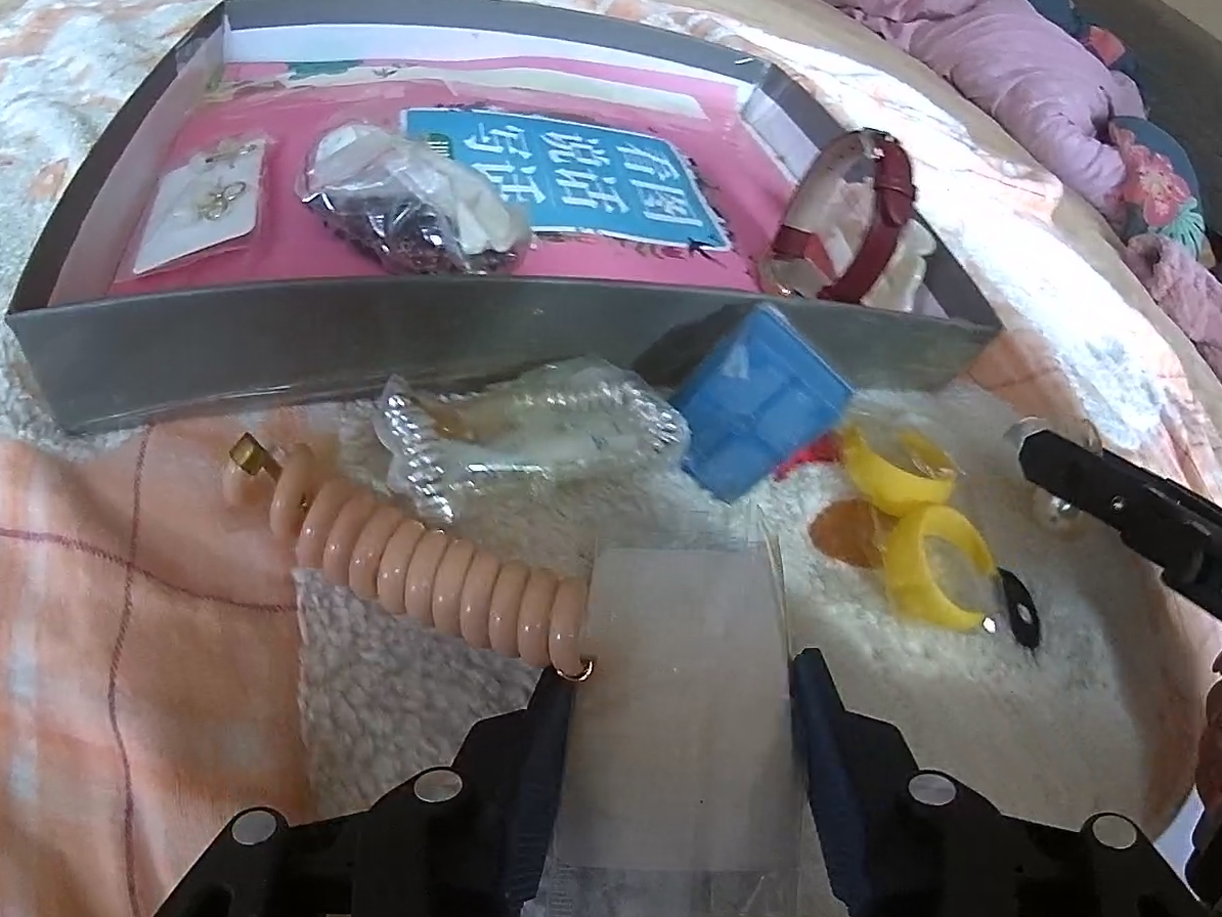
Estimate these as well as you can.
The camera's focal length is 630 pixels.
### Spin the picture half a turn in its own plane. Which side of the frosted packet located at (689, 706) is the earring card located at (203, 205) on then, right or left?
Right

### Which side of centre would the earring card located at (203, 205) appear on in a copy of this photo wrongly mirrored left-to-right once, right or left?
Right

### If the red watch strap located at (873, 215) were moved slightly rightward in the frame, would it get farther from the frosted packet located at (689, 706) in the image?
Yes

